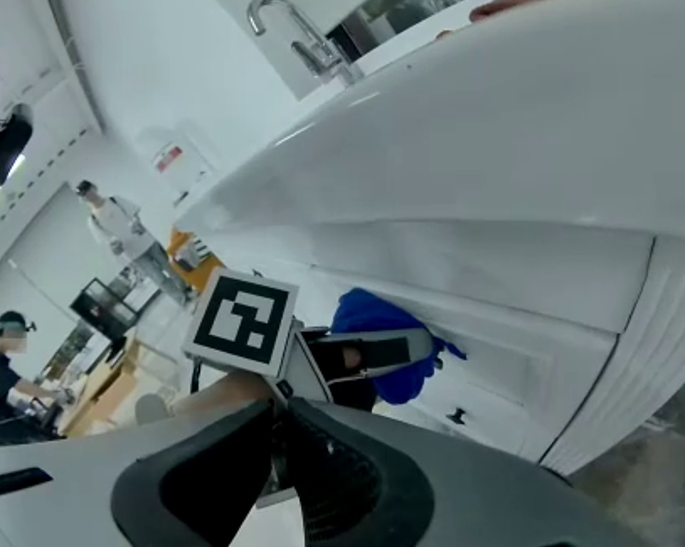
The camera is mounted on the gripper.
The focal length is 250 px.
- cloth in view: Yes
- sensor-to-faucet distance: 43.6cm
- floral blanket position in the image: Not in this picture
